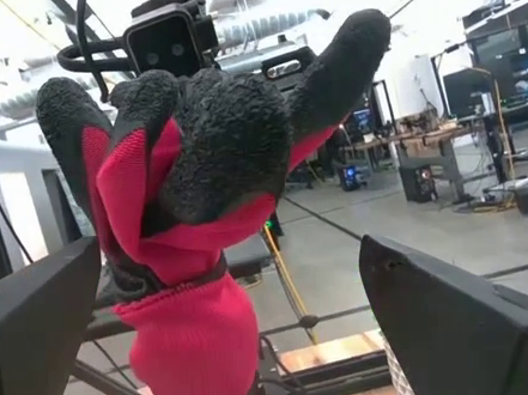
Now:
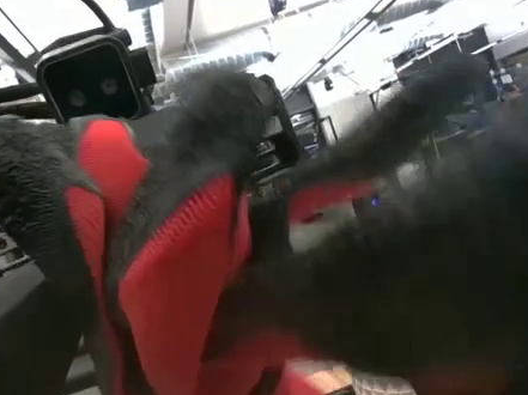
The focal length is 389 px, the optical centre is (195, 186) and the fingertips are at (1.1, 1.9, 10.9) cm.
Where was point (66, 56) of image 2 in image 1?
[145, 25]
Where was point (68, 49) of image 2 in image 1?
[148, 19]
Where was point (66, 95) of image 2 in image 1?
[144, 55]
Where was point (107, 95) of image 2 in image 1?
[175, 56]
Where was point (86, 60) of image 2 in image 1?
[161, 28]
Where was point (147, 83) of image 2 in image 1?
[209, 46]
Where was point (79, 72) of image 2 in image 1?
[155, 38]
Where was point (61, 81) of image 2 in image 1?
[141, 45]
